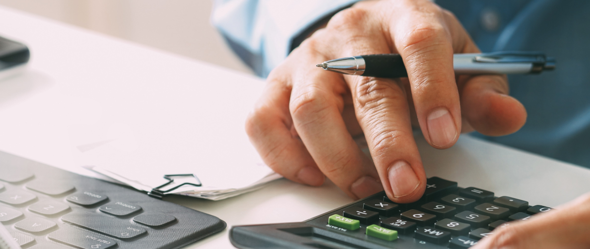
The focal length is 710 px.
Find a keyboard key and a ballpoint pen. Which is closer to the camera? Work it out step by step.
Keyboard key: pixel (104, 225), depth ≈ 31.0 cm
Ballpoint pen: pixel (459, 64), depth ≈ 40.2 cm
Comparison: 31.0 < 40.2
Answer: keyboard key
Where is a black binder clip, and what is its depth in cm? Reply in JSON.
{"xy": [174, 184], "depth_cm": 35.9}
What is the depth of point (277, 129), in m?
0.400
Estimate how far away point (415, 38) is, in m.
0.366
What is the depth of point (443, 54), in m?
0.361
